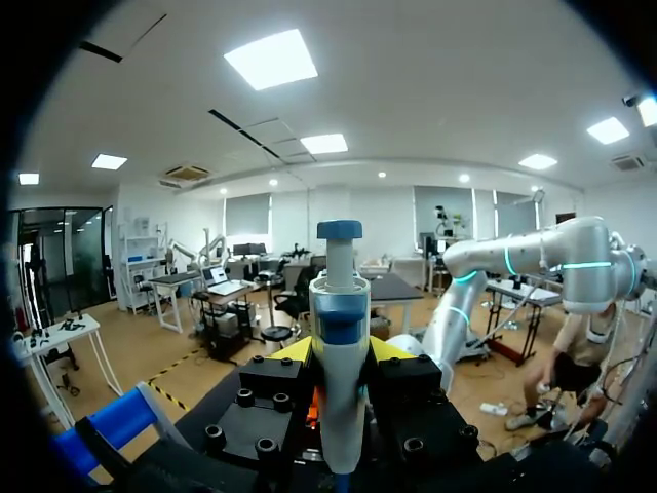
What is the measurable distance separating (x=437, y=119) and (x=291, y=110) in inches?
65.43

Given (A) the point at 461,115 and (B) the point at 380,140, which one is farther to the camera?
(B) the point at 380,140

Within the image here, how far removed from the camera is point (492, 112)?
153.6 cm

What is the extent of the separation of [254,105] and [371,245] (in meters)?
4.038

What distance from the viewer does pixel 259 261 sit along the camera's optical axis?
5219 millimetres

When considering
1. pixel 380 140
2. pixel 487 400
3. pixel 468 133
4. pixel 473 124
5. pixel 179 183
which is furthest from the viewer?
pixel 179 183

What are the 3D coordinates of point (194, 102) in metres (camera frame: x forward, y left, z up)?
(1.326, 1.381, 1.479)

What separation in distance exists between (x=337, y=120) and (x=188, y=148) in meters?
2.114

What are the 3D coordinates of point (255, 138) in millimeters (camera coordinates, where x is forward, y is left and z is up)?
(2458, 1132, 1600)

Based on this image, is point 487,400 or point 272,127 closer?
point 487,400

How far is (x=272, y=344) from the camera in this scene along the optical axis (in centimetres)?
236.0

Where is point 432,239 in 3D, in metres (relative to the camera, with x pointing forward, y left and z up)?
(4.868, -2.222, 0.416)

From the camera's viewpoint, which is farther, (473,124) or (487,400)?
(473,124)

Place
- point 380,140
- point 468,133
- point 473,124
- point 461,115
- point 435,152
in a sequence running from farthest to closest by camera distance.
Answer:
1. point 435,152
2. point 380,140
3. point 468,133
4. point 473,124
5. point 461,115

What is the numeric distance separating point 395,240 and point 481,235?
7.813ft

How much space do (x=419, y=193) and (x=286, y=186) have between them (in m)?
3.226

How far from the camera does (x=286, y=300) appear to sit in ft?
7.885

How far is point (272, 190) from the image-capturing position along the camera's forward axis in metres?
5.195

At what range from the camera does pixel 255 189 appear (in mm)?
4913

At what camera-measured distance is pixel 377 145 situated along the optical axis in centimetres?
294.3

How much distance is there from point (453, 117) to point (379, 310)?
2665 mm

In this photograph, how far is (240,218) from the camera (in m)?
5.575

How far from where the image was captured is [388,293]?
6.279 feet
